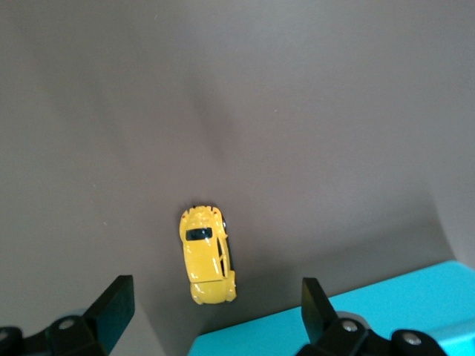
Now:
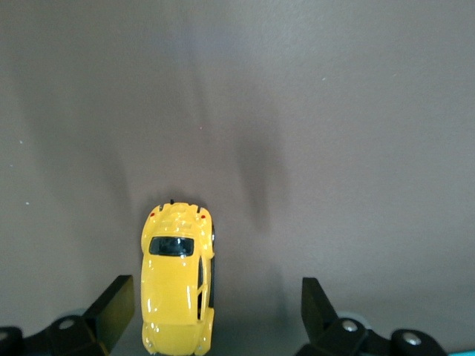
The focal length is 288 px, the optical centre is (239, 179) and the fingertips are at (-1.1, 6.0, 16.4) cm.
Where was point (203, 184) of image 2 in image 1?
[212, 192]
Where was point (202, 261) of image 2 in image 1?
[219, 240]
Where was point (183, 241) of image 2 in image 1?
[206, 230]
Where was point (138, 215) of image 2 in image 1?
[174, 218]
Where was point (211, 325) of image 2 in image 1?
[234, 281]
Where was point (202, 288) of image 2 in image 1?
[222, 257]
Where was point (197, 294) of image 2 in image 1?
[220, 261]
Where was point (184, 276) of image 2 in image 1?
[210, 251]
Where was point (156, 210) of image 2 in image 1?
[185, 213]
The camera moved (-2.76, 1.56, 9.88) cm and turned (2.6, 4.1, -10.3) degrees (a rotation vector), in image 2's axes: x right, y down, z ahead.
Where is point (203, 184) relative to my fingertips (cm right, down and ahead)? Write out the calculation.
Match in image 1: (212, 192)
Lens distortion: small
Without the rotation = (212, 192) rotated by (-2.6, -4.1, 10.3) degrees = (188, 198)
Shift in x = 188 - 203 = -15 px
Pixels from centre = 188 - 239 = -51 px
Depth = (focal length * move right - pixels from centre * move ahead) / shift = (288 * (-2.76) - (-51) * 9.88) / (-15) = (-794.88 - (-503.88)) / (-15) = -291 / (-15) = 19.4 cm
Right of the camera = (x - centre x) * depth / focal length = (203 - 239) * 19.4 / 288 = -2.4 cm
Down from the camera = (y - centre y) * depth / focal length = (184 - 179) * 19.4 / 288 = 0.3 cm
From the fingertips = (right, down, depth) - fingertips = (-2.4, 0.3, 19.4) - (-1.1, 6.0, 16.4) = (-1.3, -5.7, 3.0) cm
Would the fingertips close on that exact spot? no
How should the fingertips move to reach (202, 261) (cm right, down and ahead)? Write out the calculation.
Match in image 1: (219, 240)
Lens distortion: small
Without the rotation = (219, 240) rotated by (-2.6, -4.1, 10.3) degrees = (186, 248)
Shift in x = 186 - 202 = -16 px
Pixels from centre = 186 - 239 = -53 px
Depth = (focal length * move right - pixels from centre * move ahead) / shift = (288 * (-2.76) - (-53) * 9.88) / (-16) = (-794.88 - (-523.64)) / (-16) = -271.24 / (-16) = 17.0 cm
Right of the camera = (x - centre x) * depth / focal length = (202 - 239) * 17.0 / 288 = -2.2 cm
Down from the camera = (y - centre y) * depth / focal length = (261 - 179) * 17.0 / 288 = 4.8 cm
From the fingertips = (right, down, depth) - fingertips = (-2.2, 4.8, 17.0) - (-1.1, 6.0, 16.4) = (-1.1, -1.2, 0.6) cm
Would the fingertips close on that exact spot? maybe
